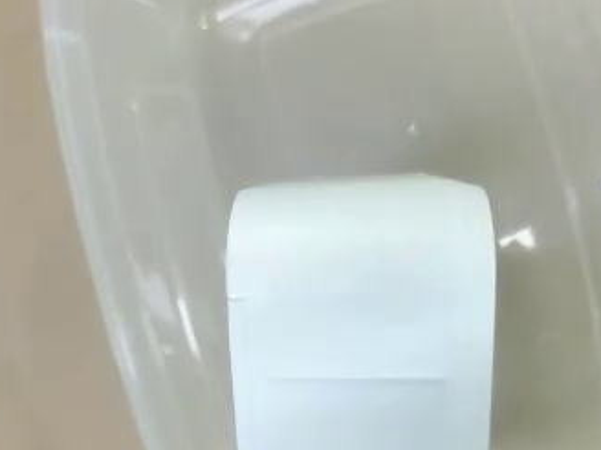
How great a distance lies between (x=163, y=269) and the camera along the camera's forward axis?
1.083 ft

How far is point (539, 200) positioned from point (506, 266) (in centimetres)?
3.2

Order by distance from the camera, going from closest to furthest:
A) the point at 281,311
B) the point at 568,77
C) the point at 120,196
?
the point at 281,311
the point at 568,77
the point at 120,196

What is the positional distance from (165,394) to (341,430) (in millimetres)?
244

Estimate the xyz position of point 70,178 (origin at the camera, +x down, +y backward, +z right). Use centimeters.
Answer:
(-2.7, -34.6, -12.3)

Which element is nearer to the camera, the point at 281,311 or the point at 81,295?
the point at 281,311

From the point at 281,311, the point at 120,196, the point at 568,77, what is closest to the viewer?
the point at 281,311

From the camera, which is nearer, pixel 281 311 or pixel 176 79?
pixel 281 311

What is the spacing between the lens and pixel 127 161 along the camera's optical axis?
33.4 centimetres

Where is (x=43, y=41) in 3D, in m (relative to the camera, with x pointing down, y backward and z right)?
(-0.106, -0.349, -0.143)

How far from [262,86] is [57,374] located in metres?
0.20

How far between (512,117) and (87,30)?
0.723 ft

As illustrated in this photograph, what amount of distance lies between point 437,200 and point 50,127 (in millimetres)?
295

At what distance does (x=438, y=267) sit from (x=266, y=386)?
0.03 m

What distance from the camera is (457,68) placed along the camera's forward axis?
0.925 feet

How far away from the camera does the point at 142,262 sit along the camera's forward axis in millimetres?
334

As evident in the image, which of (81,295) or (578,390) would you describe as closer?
(578,390)

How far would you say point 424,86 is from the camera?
28.7cm

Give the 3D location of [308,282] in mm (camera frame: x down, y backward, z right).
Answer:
(9, -105, 1)

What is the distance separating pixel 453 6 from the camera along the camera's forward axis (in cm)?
28.1

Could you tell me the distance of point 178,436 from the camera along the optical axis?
331 millimetres

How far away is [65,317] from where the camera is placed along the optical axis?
0.35 meters

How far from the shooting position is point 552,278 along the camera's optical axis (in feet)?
0.89
